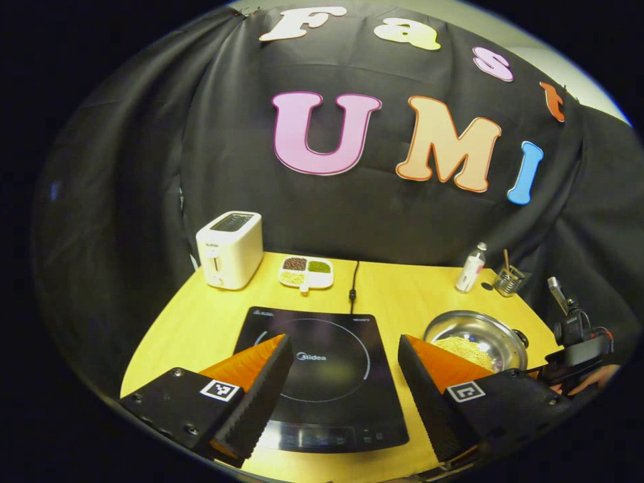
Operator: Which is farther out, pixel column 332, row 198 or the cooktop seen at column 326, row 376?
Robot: Pixel column 332, row 198.
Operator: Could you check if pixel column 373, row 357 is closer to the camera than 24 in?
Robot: Yes.
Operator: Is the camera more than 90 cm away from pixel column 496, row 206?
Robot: No.
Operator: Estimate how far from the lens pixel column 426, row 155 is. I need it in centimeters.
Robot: 52 cm.
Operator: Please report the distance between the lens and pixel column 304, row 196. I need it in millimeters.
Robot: 632 mm.
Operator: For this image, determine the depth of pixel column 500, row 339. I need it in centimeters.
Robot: 32 cm.
